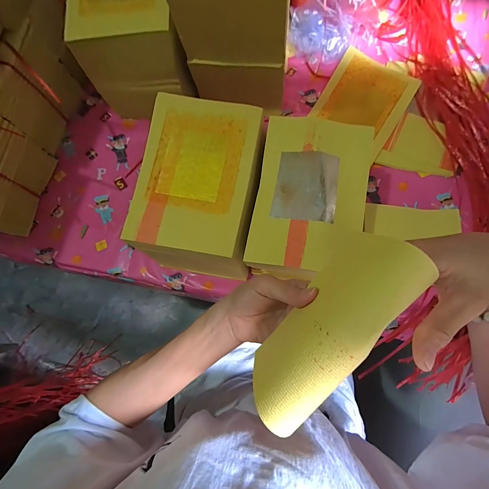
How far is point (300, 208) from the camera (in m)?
0.366
